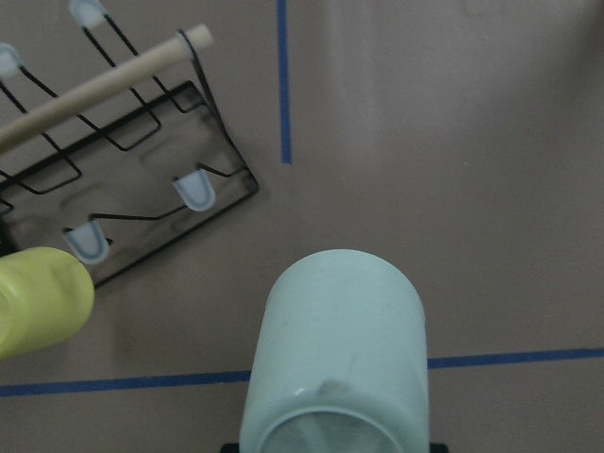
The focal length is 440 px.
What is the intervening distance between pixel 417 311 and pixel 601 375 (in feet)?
1.22

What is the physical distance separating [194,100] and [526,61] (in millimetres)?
349

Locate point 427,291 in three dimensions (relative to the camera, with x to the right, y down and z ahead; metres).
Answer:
(0.123, 0.061, 0.429)

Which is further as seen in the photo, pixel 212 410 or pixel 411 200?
pixel 411 200

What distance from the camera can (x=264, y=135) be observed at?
0.43m

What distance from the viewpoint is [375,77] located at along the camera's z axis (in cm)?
44.8

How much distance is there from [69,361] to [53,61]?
11.12 inches

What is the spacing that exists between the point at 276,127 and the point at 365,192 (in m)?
0.11

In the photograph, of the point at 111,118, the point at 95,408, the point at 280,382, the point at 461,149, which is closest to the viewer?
the point at 280,382

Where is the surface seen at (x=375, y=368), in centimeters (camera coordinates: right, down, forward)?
(2.4, 4.6, 14.6)

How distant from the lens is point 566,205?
45.3 centimetres

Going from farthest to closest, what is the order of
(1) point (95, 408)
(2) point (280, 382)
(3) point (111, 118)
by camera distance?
(3) point (111, 118), (1) point (95, 408), (2) point (280, 382)

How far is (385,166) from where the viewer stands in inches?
17.26

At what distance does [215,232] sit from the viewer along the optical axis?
41.6 cm

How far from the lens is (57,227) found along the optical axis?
40.2cm

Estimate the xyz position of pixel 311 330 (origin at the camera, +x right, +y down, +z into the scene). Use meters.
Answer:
(0.003, 0.036, 0.155)

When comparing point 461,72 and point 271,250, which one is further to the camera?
point 461,72

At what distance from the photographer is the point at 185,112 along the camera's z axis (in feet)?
1.39

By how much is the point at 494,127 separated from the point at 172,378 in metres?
0.40

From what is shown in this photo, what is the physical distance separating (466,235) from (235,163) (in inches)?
9.44

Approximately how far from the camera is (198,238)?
1.357 feet

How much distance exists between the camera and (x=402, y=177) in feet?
1.44

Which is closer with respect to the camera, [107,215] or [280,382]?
[280,382]
